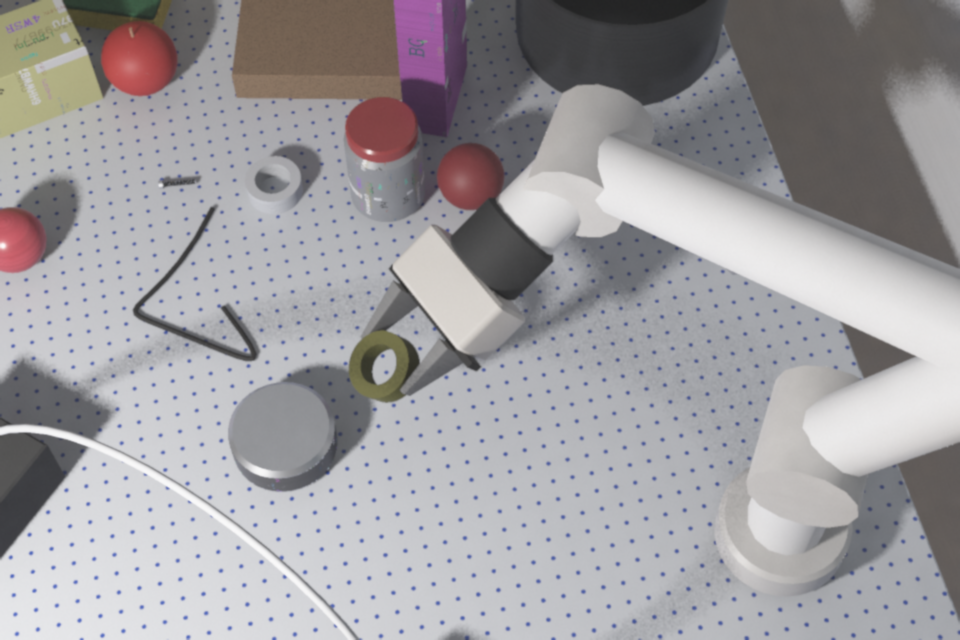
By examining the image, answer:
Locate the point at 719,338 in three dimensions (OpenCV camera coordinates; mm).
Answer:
(202, 16, 1323)

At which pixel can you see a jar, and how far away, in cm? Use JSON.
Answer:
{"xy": [384, 159], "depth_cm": 130.2}

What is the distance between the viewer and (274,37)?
1448 mm

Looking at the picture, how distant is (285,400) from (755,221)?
0.425m

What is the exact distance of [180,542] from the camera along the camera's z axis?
1.234m

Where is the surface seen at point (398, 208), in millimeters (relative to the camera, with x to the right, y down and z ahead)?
(-71, -97, 1363)

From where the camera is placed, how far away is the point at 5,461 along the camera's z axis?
47.28 inches

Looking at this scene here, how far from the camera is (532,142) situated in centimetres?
142.8

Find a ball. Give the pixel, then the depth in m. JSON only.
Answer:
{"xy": [20, 240], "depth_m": 1.320}

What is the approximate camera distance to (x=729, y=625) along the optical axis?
3.926 ft

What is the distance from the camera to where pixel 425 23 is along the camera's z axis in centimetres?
130.0

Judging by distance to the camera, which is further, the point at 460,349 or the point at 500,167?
the point at 500,167

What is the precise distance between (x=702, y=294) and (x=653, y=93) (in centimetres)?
20.8

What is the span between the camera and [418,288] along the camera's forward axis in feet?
3.918

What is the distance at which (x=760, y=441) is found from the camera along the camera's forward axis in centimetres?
108.7

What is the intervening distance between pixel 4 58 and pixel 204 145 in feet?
0.619

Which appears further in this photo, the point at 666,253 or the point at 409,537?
the point at 666,253

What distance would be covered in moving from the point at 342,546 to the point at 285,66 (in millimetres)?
460

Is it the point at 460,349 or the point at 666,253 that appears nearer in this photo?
the point at 460,349
